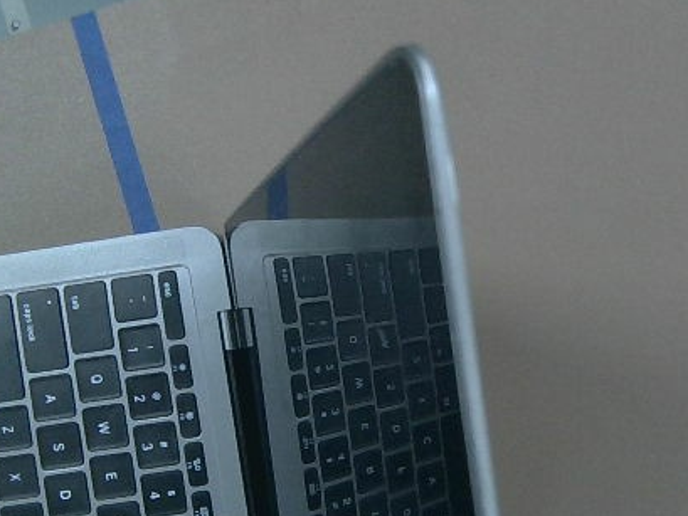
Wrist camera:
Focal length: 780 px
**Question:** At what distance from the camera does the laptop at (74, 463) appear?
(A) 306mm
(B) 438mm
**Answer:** (A)

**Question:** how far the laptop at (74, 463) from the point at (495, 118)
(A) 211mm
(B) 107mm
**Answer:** (A)

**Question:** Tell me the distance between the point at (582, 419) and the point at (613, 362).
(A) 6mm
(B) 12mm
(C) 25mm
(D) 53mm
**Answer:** (C)

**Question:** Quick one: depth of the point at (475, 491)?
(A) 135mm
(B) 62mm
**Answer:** (A)

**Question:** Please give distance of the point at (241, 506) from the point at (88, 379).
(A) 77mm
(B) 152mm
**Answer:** (A)

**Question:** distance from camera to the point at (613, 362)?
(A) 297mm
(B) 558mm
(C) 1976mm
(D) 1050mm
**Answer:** (A)

